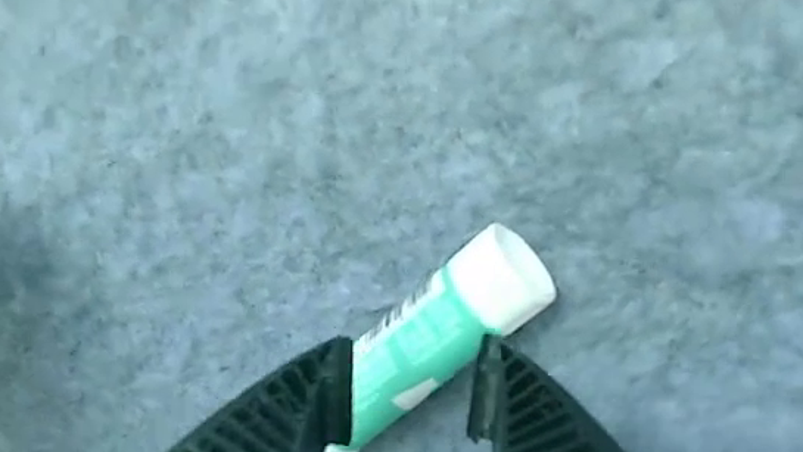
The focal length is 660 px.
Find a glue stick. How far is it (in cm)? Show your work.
Pixel: (450, 323)
Edge pixels: (389, 313), (443, 382)
Span in pixels = √((443 - 389)² + (382 - 313)²) = 88 px
Real span ≈ 1.9 cm
Depth = focal length · real span / span in pixels = 660 · 1.9 / 88 = 14.2 cm
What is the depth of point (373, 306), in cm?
16.4
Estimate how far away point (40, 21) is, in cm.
19.5
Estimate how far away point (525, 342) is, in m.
0.15
